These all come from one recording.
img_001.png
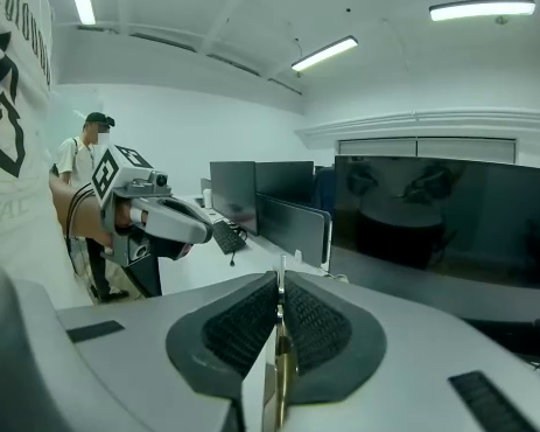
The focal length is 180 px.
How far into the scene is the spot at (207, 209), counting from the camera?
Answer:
5.7 ft.
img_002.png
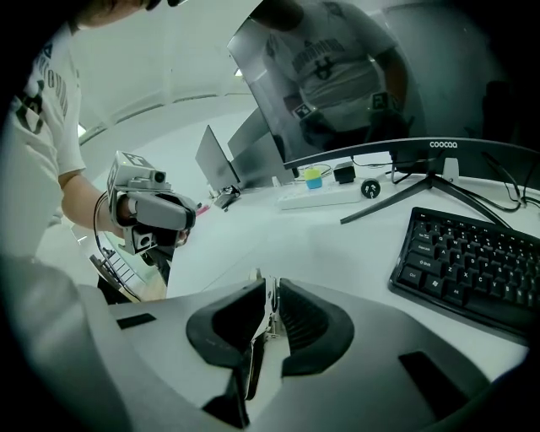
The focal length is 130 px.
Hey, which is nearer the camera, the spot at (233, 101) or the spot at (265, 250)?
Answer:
The spot at (265, 250).
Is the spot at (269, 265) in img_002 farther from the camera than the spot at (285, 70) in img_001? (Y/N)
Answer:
N.
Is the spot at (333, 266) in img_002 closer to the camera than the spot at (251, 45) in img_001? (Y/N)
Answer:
Y.
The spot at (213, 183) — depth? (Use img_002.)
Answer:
3.5 ft.
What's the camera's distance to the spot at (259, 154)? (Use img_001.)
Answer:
11.8 ft.
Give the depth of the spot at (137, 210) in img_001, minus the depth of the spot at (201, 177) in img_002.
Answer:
-8.2 ft.
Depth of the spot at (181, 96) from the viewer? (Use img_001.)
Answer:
8.2 ft.
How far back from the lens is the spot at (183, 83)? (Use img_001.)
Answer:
8.1 ft.
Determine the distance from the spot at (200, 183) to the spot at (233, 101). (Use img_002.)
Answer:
9.0 ft.
